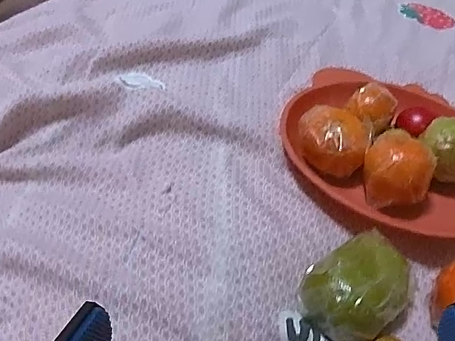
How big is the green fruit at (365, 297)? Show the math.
True span ≈ 4.0 cm
Edge pixels: (325, 257), (390, 322)
Span in pixels = √((390 − 325)² + (322 − 257)²) = 92 px
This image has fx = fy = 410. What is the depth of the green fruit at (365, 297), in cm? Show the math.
Distance = focal length × true span / span in pixels = 410 × 4.0 / 92 = 17.8 cm
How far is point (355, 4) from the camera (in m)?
0.376
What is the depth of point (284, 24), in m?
0.317
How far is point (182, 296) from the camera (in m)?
0.173
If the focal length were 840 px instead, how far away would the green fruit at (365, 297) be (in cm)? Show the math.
Distance = focal length × true span / span in pixels = 840 × 4.0 / 92 = 36.5 cm
